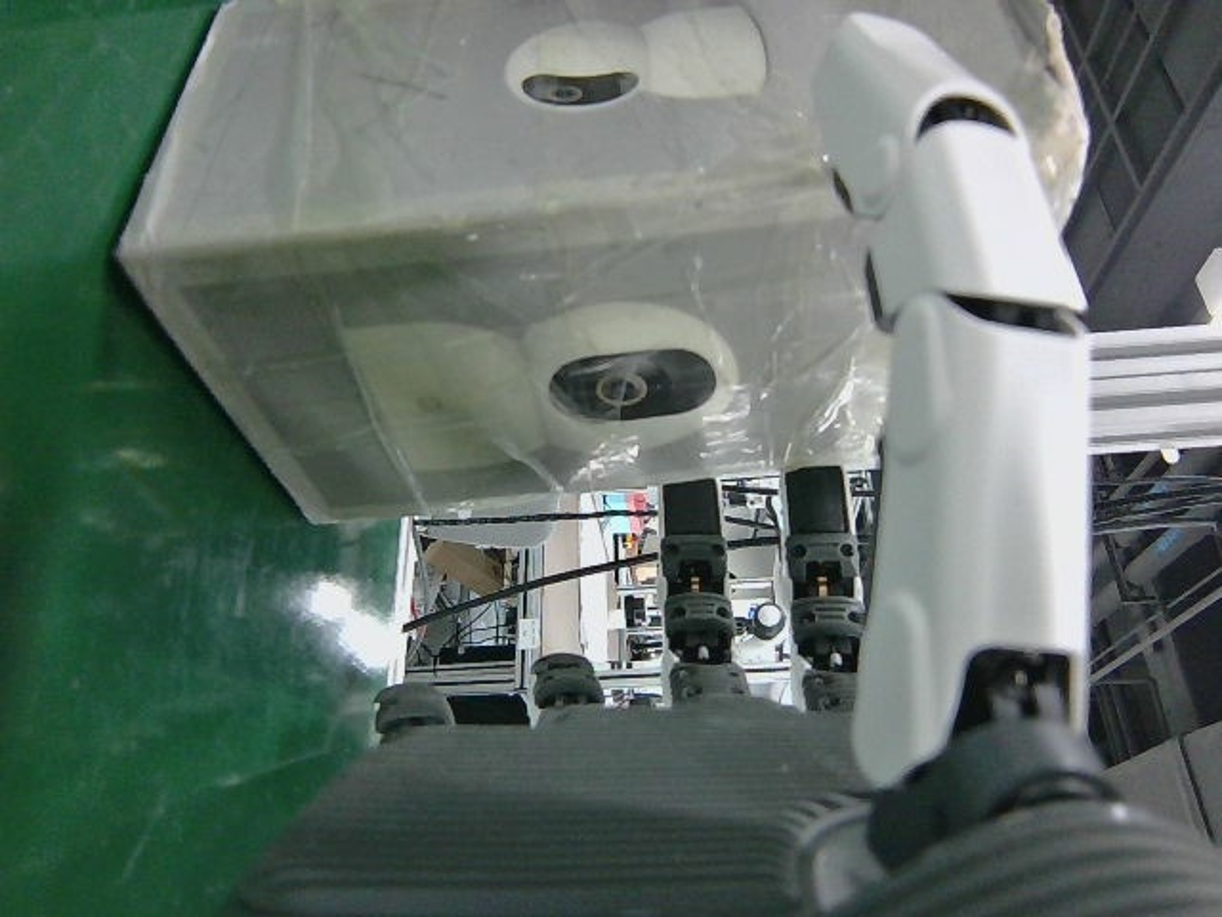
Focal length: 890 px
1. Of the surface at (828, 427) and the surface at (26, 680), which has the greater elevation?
The surface at (828, 427).
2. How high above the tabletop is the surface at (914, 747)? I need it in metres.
About 0.113 meters.
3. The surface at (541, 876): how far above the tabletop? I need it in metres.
About 0.081 meters.
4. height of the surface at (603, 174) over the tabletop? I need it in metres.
About 0.086 meters.
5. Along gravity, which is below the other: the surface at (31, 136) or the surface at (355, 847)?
The surface at (31, 136).
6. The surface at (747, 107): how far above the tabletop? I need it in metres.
About 0.109 meters.
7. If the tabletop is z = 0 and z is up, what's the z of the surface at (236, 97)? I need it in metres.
About 0.018 meters.
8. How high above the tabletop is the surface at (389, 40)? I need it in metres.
About 0.045 meters.
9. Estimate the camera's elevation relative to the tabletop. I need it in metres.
About 0.094 meters.
